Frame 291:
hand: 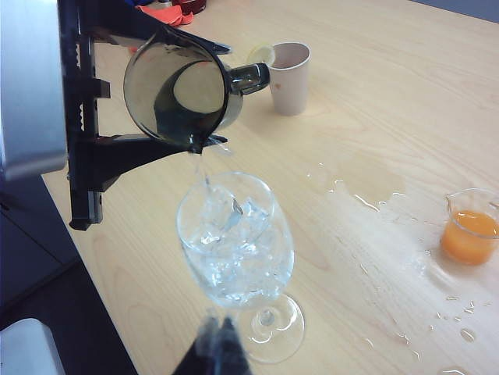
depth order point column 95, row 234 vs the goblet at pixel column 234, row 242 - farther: Point column 95, row 234.
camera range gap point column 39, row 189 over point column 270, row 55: 0.572 meters.
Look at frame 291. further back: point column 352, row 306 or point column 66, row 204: Point column 66, row 204.
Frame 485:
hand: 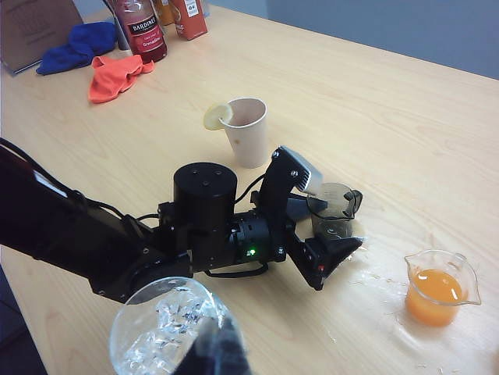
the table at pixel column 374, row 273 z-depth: 0.417 meters.
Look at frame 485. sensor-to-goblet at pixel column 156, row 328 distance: 0.226 meters.
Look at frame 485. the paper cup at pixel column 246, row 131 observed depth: 0.509 meters.
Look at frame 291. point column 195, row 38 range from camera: 0.203 meters.
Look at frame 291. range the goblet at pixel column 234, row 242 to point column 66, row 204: 0.403 meters.
